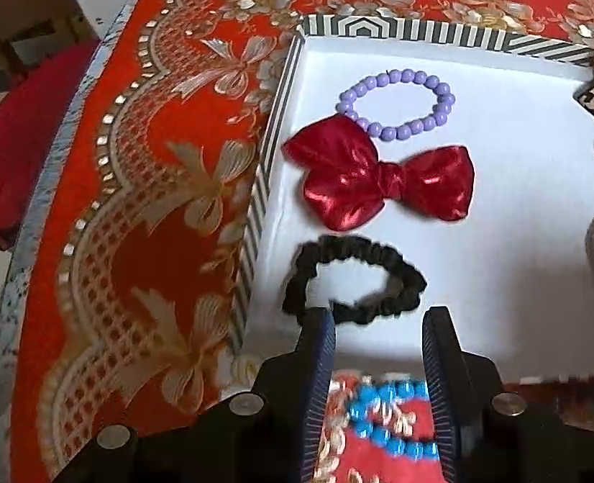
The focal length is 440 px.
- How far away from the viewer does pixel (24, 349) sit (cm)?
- Around 24.9 centimetres.
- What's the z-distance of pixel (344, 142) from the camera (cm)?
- Around 25.1 centimetres.
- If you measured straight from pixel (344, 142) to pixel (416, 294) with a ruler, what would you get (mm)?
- Around 97 millimetres.
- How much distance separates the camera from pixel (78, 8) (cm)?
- Around 74.9 centimetres.
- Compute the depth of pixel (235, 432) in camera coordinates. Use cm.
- Around 7.5 centimetres.
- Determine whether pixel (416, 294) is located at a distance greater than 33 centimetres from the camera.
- Nope.
